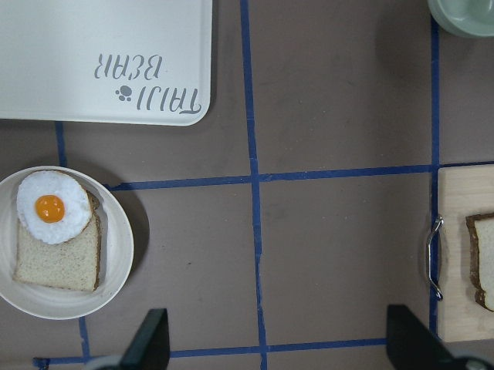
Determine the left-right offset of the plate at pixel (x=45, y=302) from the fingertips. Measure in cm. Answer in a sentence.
Relative to the jaws, the side-to-side position of the plate at pixel (x=45, y=302) is 28.1 cm left.
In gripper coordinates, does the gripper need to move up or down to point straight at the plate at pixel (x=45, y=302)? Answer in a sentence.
For pointing at the plate at pixel (x=45, y=302), the required vertical shift in gripper coordinates is down.
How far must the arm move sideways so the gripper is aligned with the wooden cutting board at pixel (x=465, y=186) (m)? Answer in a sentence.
The lateral offset of the wooden cutting board at pixel (x=465, y=186) from the gripper fingertips is 0.264 m right.
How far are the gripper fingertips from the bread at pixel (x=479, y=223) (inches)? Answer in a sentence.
The bread at pixel (x=479, y=223) lies roughly 15.9 in from the fingertips.
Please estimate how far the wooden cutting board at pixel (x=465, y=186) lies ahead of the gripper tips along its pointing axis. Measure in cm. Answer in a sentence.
The approach depth from the fingertips to the wooden cutting board at pixel (x=465, y=186) is about 30.2 cm.
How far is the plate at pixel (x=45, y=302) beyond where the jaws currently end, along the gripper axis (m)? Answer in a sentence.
Along the gripper's pointing direction, the plate at pixel (x=45, y=302) lies ahead of the fingertips by 0.297 m.
